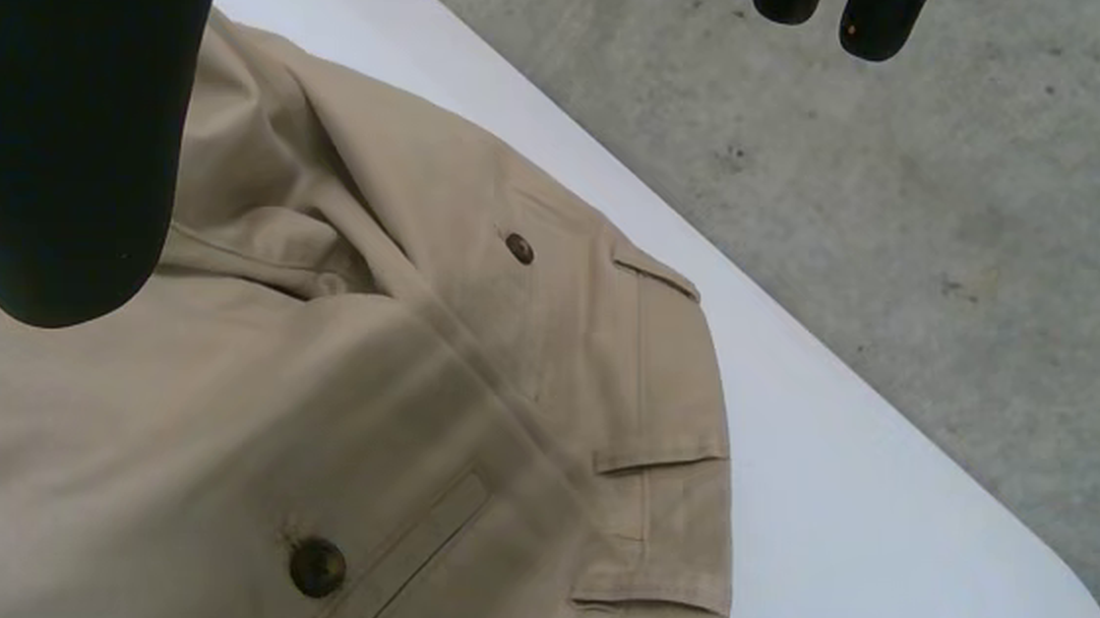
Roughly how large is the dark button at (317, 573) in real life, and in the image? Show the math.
Real span ≈ 1.6 cm
Edge pixels: (317, 536), (317, 597)
Span in pixels = 597 - 536 = 61 px
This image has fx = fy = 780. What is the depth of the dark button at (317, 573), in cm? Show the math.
Depth = focal length · real span / span in pixels = 780 · 1.6 / 61 = 20.5 cm
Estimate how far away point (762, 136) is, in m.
0.67
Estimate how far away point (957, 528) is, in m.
0.55
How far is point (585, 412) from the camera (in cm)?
32.0
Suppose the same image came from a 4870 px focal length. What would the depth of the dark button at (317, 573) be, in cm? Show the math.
Depth = focal length · real span / span in pixels = 4870 · 1.6 / 61 = 127.7 cm
